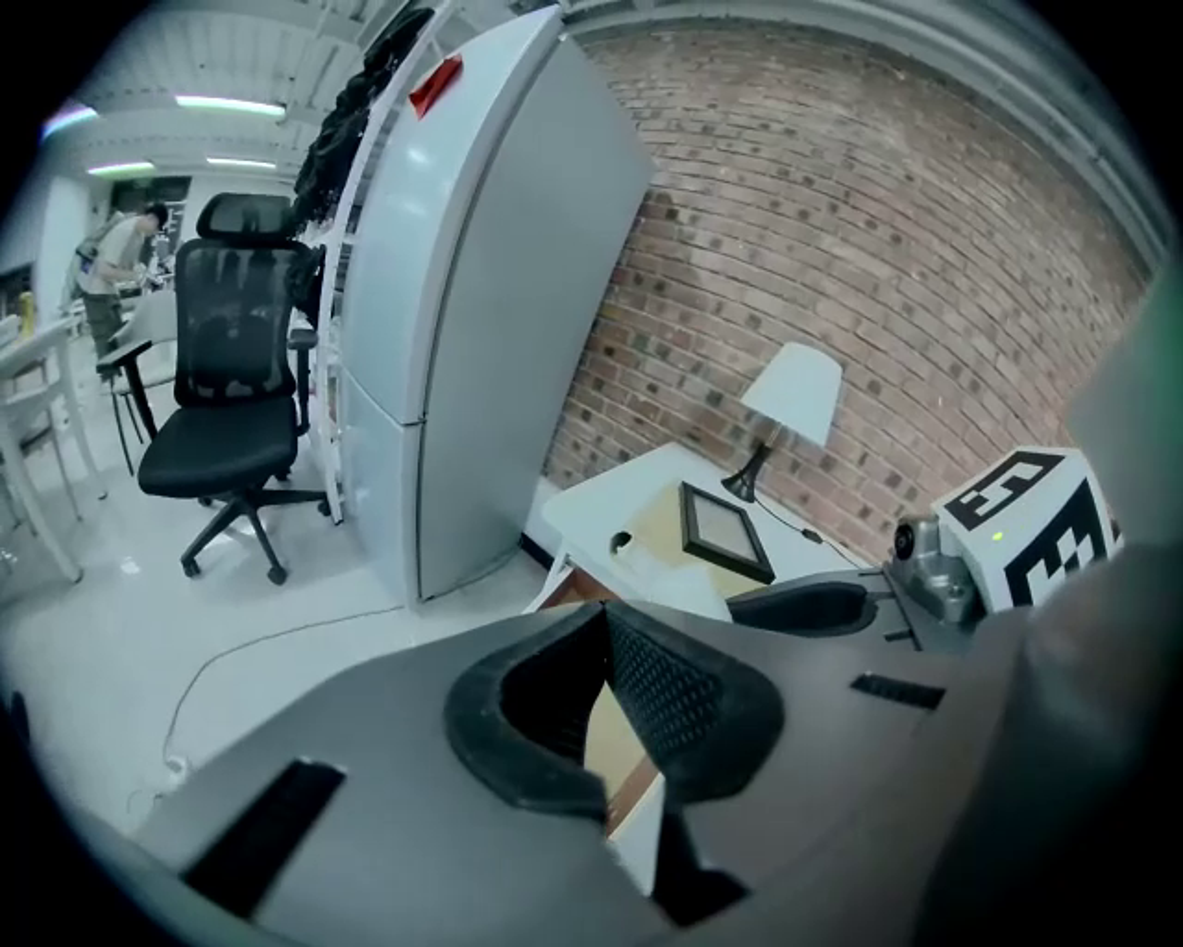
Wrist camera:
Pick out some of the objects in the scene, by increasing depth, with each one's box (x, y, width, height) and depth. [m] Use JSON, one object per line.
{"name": "black picture frame", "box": [680, 483, 94, 101], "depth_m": 0.271}
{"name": "white table lamp", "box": [721, 342, 120, 161], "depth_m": 0.487}

